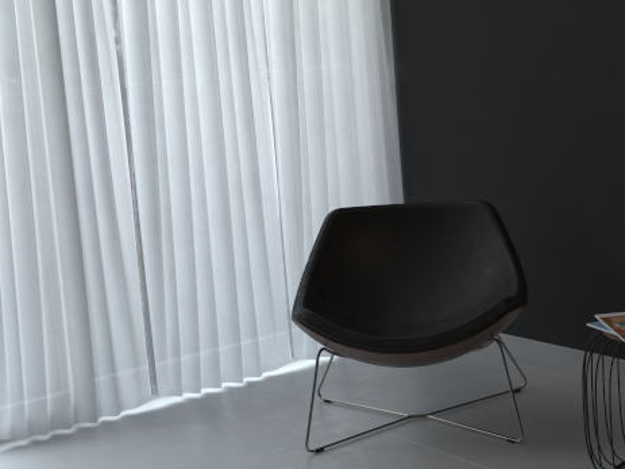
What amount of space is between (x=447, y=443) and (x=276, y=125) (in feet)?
4.96

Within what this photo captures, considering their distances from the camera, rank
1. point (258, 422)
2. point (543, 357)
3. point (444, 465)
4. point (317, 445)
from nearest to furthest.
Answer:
point (444, 465), point (317, 445), point (258, 422), point (543, 357)

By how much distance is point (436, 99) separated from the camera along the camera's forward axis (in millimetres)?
4783

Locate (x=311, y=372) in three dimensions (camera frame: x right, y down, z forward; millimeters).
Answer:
(-2, 543, 4746)

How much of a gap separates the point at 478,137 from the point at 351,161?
0.56 meters

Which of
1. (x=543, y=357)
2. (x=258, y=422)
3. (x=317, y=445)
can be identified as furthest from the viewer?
(x=543, y=357)

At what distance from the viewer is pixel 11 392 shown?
4.18 m

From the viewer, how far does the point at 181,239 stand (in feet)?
14.7

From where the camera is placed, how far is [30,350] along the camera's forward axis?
13.8 feet

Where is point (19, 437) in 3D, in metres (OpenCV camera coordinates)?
(-0.99, 0.69, 4.19)

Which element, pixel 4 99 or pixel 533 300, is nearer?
pixel 4 99

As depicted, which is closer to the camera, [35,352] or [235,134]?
[35,352]

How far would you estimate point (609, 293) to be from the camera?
4173 mm

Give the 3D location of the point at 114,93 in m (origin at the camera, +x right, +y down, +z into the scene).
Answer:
(-0.70, -0.50, 4.27)

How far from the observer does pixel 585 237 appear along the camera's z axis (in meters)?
4.23

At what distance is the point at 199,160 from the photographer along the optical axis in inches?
176

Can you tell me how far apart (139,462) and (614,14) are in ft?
7.06

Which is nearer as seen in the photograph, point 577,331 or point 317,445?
point 317,445

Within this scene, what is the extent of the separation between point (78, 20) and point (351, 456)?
1764 millimetres

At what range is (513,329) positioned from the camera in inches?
182

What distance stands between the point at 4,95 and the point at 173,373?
119 centimetres

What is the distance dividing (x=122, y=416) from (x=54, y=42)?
1.35 m

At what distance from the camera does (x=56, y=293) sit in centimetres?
421
